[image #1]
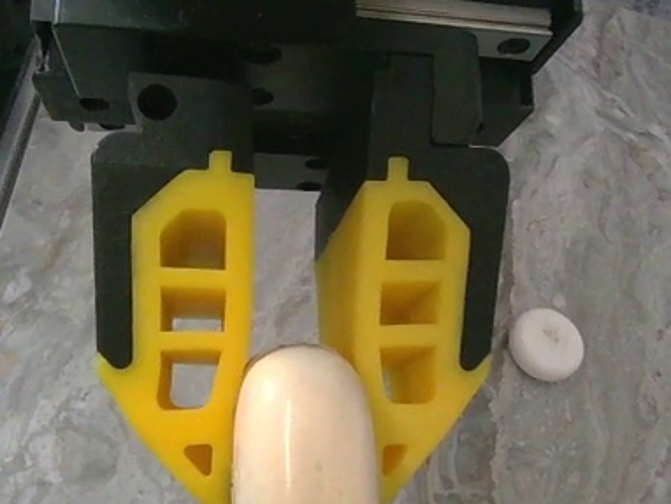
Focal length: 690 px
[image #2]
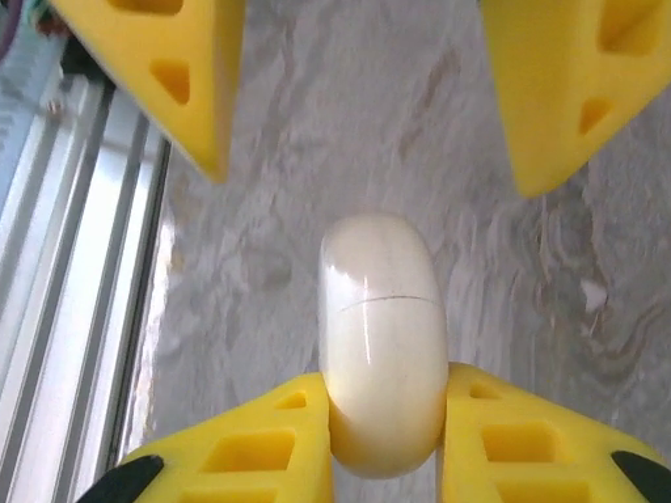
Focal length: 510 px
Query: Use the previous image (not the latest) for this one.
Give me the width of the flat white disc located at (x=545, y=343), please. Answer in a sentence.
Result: The real width of the flat white disc located at (x=545, y=343) is roughly 2.0 inches.
